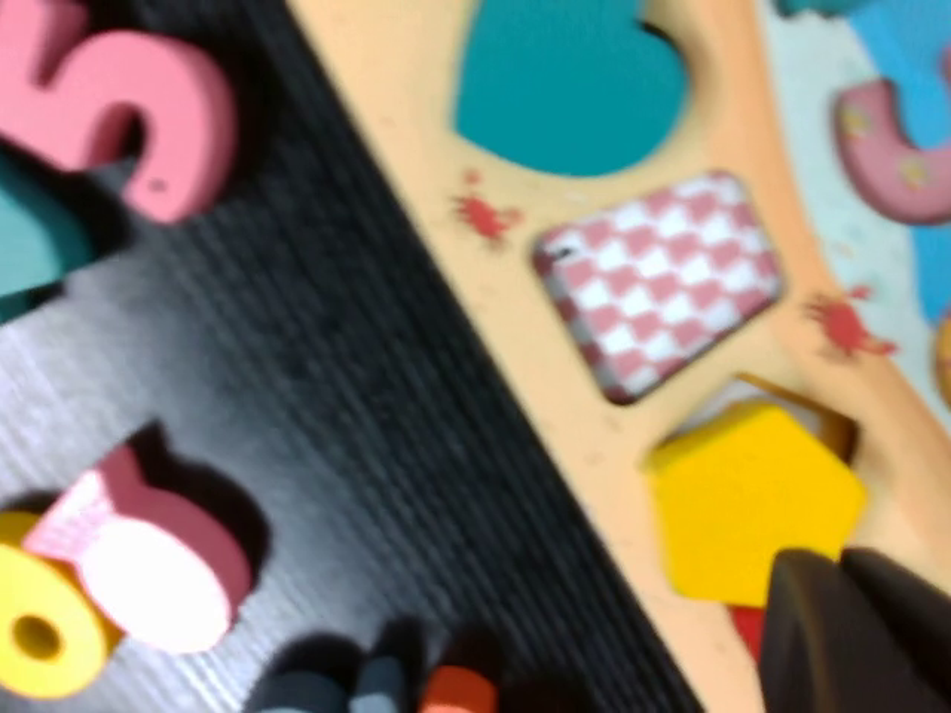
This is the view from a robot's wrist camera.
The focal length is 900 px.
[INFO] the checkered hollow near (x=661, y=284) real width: 1.4in
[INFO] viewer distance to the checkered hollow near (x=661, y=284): 5.9in
